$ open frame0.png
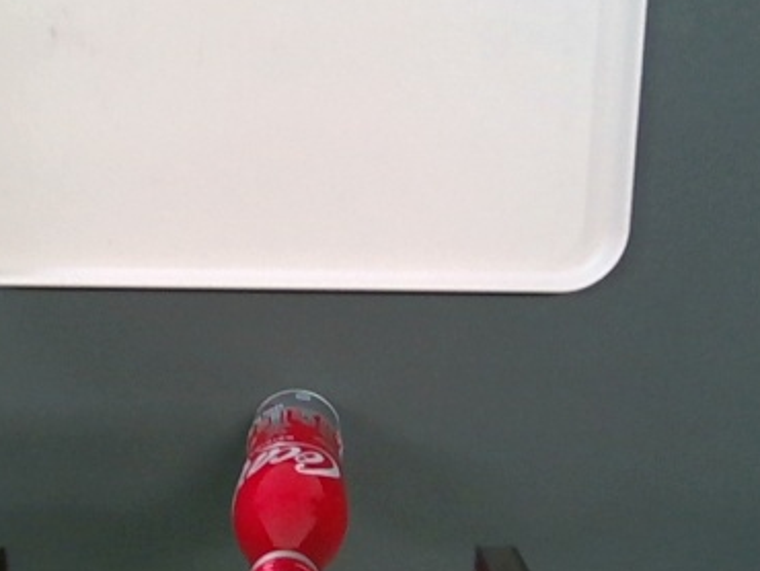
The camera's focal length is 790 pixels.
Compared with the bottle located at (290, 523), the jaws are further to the left in the image.
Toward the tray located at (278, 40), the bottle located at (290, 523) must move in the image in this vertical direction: up.
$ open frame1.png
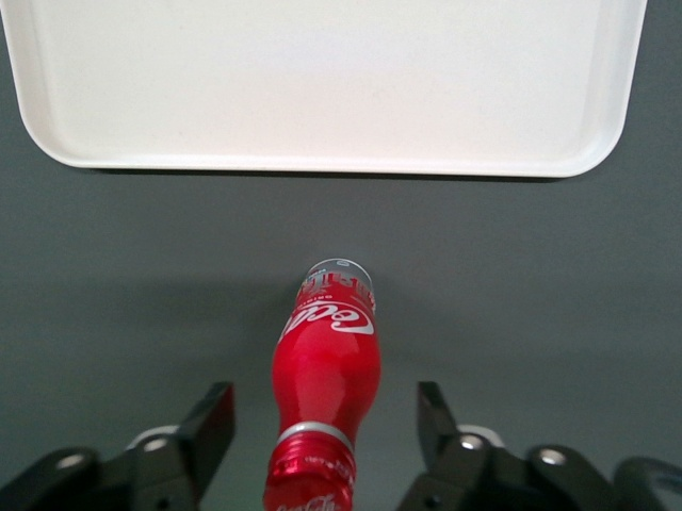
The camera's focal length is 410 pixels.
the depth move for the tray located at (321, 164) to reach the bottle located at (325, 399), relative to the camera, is closer
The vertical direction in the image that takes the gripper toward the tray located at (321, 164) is up.
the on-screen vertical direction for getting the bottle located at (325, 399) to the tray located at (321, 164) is up
